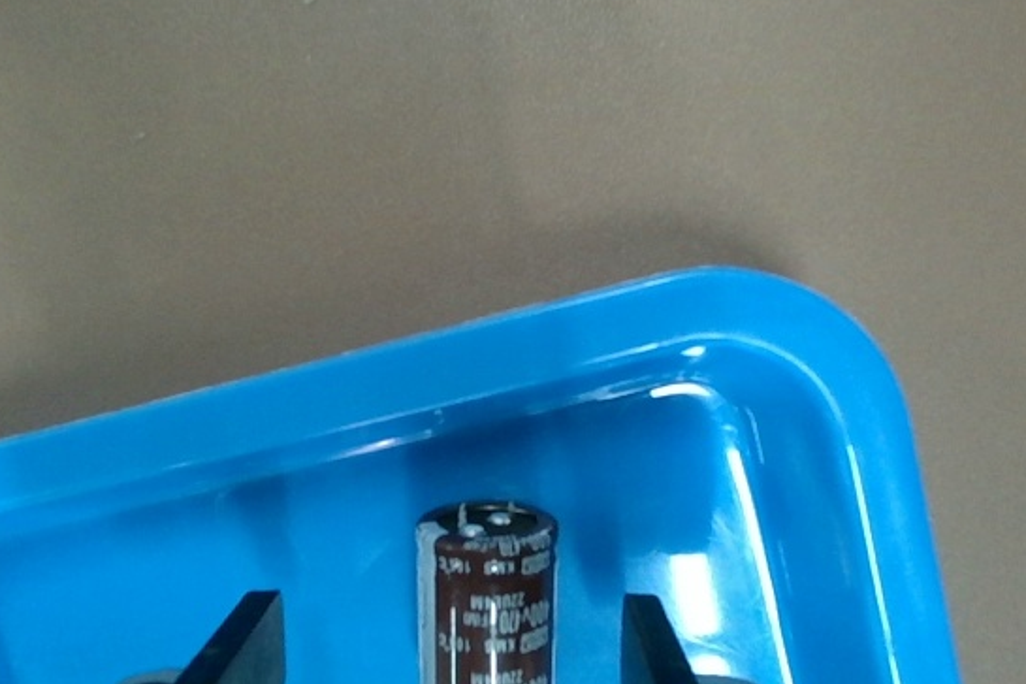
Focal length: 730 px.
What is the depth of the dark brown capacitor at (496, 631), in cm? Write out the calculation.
Physical size ≈ 2.8 cm
Edge pixels: (418, 631), (554, 631)
Size in pixels = 554 - 418 = 136 px
Depth = focal length * physical size / size in pixels = 730 * 2.8 / 136 = 15.0 cm
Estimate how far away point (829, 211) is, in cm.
15.8
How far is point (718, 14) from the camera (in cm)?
15.5
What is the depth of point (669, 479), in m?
0.165
